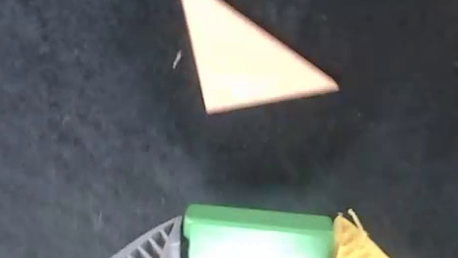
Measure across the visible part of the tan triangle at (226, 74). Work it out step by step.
Physical size ≈ 2.8 cm
Edge pixels: (205, 105), (260, 27)
Size in pixels = √((260 − 205)² + (105 − 27)²) = 95 px
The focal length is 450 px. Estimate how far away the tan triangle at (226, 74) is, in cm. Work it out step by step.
Depth = focal length × physical size / size in pixels = 450 × 2.8 / 95 = 13.3 cm
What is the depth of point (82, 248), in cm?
16.3
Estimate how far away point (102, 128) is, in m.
0.139
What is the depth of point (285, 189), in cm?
16.1
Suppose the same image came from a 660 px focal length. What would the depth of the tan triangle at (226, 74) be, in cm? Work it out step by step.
Depth = focal length × physical size / size in pixels = 660 × 2.8 / 95 = 19.5 cm
